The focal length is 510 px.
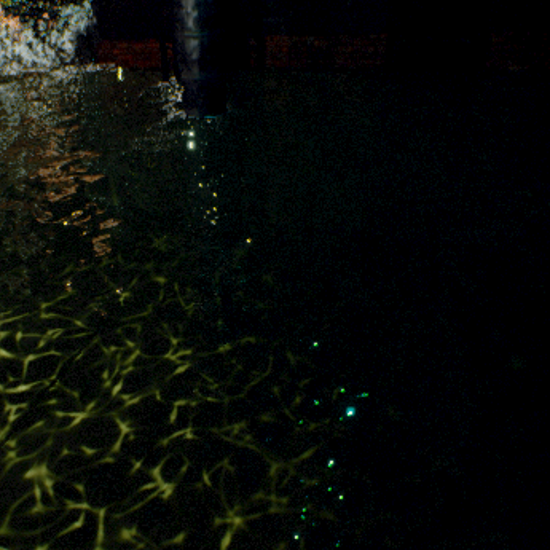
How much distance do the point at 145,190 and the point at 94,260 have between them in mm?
1949

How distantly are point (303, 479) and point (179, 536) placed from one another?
182cm

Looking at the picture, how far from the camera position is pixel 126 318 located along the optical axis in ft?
31.4

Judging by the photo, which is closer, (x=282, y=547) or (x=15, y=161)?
(x=282, y=547)

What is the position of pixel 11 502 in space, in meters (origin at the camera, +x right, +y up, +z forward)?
(-3.52, -3.06, 6.19)

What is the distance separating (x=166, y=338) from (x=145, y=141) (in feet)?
14.1

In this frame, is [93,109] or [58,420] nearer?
[58,420]

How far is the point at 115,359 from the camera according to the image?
28.4ft

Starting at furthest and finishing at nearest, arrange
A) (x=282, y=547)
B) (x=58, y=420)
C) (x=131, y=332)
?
(x=131, y=332) → (x=58, y=420) → (x=282, y=547)

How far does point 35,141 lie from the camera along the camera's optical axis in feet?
37.4

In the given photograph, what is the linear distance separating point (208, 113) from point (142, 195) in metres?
4.95

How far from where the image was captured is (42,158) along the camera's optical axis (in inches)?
457

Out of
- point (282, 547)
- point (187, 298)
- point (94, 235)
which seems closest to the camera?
point (282, 547)

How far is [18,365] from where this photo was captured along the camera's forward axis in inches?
317

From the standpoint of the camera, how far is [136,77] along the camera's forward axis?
988 cm

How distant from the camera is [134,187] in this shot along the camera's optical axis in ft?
36.8

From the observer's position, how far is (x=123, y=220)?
11.5 m

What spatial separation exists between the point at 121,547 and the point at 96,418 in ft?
7.46

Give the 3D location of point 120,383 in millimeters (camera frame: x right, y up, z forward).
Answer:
(-2668, -1852, 8284)

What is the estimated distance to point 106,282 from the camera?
10.3 metres

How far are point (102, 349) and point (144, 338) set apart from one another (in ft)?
2.67

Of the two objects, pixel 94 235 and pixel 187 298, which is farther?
pixel 94 235

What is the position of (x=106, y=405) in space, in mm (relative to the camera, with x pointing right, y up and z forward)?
(-2774, -2129, 7848)
